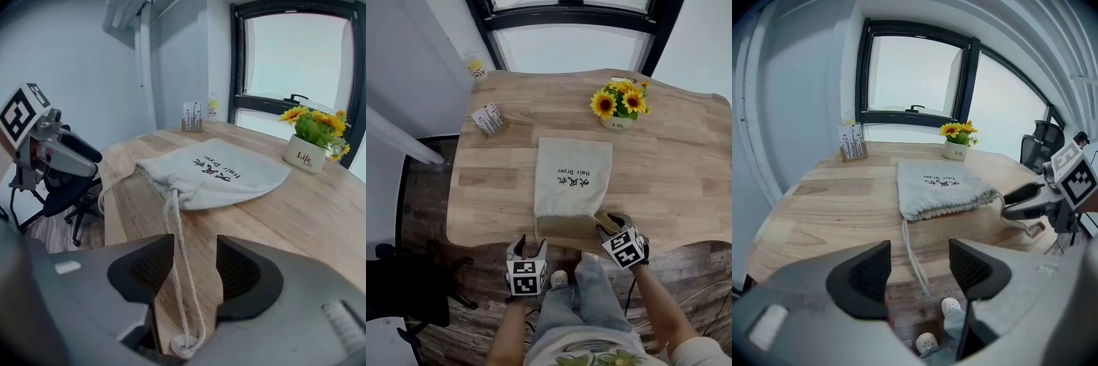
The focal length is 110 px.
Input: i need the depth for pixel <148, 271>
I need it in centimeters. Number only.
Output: 6.5
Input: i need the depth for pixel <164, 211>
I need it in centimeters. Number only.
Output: 16.7
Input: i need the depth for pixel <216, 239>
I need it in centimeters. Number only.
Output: 12.7
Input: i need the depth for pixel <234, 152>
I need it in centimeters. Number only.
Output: 29.0
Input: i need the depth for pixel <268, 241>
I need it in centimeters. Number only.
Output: 10.9
